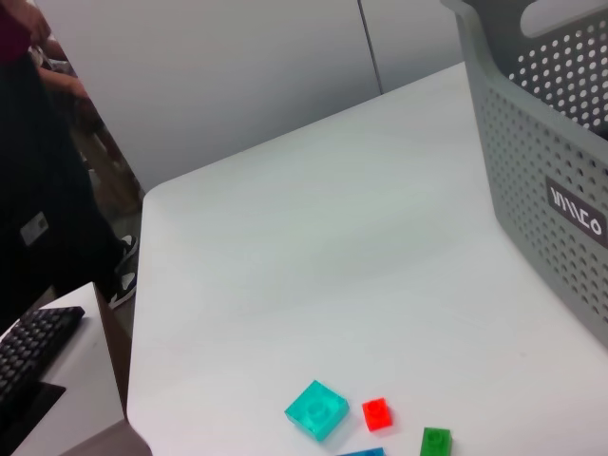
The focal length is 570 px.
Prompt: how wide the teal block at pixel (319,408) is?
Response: 0.033 m

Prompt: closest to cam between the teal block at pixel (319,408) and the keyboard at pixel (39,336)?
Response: The teal block

